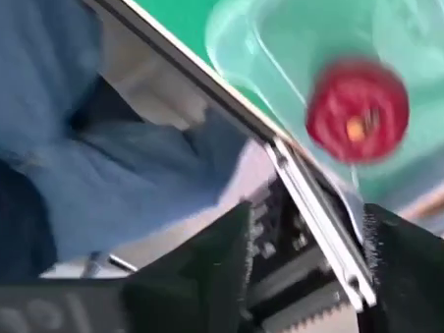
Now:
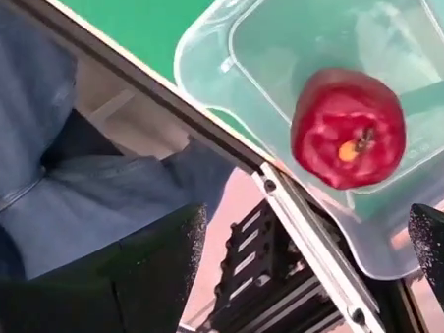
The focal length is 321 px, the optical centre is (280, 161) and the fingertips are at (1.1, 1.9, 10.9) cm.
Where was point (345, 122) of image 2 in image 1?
[355, 105]
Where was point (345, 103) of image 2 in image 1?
[356, 87]
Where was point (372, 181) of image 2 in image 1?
[376, 160]
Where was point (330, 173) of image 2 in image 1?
[338, 150]
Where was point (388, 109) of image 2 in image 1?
[394, 95]
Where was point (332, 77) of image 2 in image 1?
[347, 63]
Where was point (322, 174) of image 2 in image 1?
[331, 150]
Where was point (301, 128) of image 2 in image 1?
[315, 106]
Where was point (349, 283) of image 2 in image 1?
[348, 253]
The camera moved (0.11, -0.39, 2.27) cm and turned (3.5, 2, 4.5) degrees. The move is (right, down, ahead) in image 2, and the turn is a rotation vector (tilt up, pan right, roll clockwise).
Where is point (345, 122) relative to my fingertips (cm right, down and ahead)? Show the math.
In image 1: (355, 105)
Lens distortion: small
With the camera's turn undone = (355, 105) rotated by (-3.5, -2, -4.5) degrees = (339, 120)
Disparity in x = 339 - 345 = -6 px, too small to triangulate
Depth ≈ 15.4 cm
Right of the camera = (x - centre x) × depth / focal length = (345 - 280) × 15.4 / 321 = 3.1 cm
Down from the camera = (y - centre y) × depth / focal length = (122 - 161) × 15.4 / 321 = -1.9 cm
Offset = (right, down, depth) - fingertips = (3.1, -1.9, 15.4) - (1.1, 1.9, 10.9) = (2.0, -3.8, 4.5) cm
Would the fingertips close on that exact spot? no
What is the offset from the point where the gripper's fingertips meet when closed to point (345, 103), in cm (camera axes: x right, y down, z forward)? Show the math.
In image 1: (356, 87)
Lens distortion: small
With the camera's turn undone = (356, 87) rotated by (-3.5, -2, -4.5) degrees = (338, 103)
Disparity in x = 338 - 345 = -7 px, too small to triangulate
Depth ≈ 15.2 cm
Right of the camera = (x - centre x) × depth / focal length = (345 - 280) × 15.2 / 321 = 3.1 cm
Down from the camera = (y - centre y) × depth / focal length = (103 - 161) × 15.2 / 321 = -2.7 cm
Offset = (right, down, depth) - fingertips = (3.1, -2.7, 15.2) - (1.1, 1.9, 10.9) = (2.0, -4.6, 4.3) cm
Would the fingertips close on that exact spot? no
